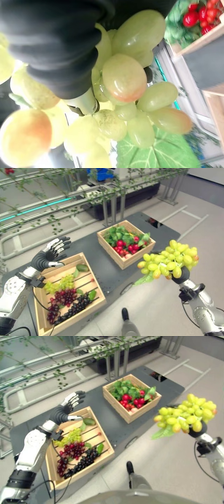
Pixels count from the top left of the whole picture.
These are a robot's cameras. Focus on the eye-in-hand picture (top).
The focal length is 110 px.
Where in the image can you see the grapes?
[124, 75]

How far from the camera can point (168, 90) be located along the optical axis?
3.87 inches

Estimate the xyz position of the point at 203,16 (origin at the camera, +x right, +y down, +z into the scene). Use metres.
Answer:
(0.426, -0.319, 0.478)

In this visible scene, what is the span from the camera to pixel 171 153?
9.8 centimetres

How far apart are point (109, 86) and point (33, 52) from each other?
0.046 metres

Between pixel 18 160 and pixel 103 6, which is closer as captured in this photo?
pixel 103 6

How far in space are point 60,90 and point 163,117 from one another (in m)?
0.089

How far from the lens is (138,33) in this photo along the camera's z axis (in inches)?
3.02

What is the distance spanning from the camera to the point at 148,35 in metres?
0.076

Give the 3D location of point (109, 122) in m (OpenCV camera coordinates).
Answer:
(0.003, 0.031, 0.101)

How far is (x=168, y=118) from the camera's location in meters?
0.098

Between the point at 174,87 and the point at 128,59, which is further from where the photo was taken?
the point at 174,87

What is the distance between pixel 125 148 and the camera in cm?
10.5

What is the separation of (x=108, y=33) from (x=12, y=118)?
0.100 m

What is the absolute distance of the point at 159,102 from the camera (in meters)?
0.097

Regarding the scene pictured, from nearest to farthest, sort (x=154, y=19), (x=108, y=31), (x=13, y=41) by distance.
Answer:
1. (x=13, y=41)
2. (x=154, y=19)
3. (x=108, y=31)

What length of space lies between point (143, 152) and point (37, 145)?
89 millimetres

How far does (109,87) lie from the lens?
0.076m
